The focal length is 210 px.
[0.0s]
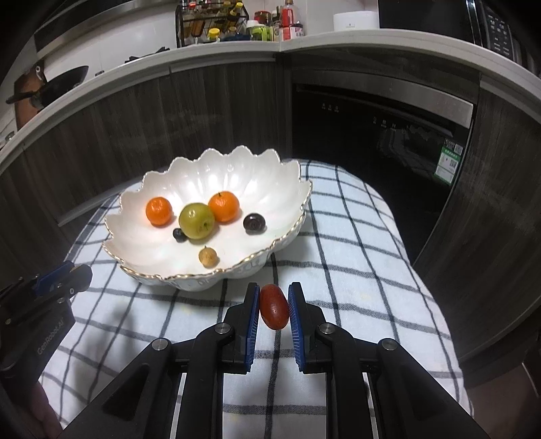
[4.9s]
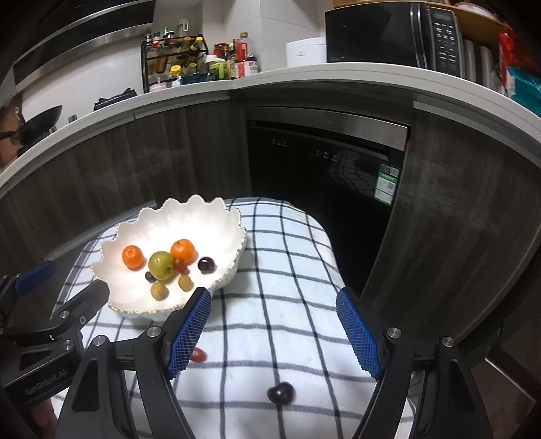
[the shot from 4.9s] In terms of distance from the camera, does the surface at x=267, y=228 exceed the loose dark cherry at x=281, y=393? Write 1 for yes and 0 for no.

1

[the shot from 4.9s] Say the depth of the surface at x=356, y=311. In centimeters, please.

It's 8.9 cm away.

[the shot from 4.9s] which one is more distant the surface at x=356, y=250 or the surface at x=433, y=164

It would be the surface at x=356, y=250.

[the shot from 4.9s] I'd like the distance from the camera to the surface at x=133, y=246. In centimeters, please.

I'd say 32.8 cm.

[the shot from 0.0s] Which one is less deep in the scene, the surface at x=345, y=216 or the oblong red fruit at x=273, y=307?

The oblong red fruit at x=273, y=307 is in front.

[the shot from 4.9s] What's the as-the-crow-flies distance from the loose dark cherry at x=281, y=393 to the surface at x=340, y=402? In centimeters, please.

My estimate is 6.4 cm.

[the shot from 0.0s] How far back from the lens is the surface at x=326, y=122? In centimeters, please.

55.0 cm.

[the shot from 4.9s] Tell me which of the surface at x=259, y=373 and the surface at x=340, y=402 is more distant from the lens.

The surface at x=259, y=373 lies farther out.

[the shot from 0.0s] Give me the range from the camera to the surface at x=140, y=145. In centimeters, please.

Roughly 52.6 cm from the viewpoint.

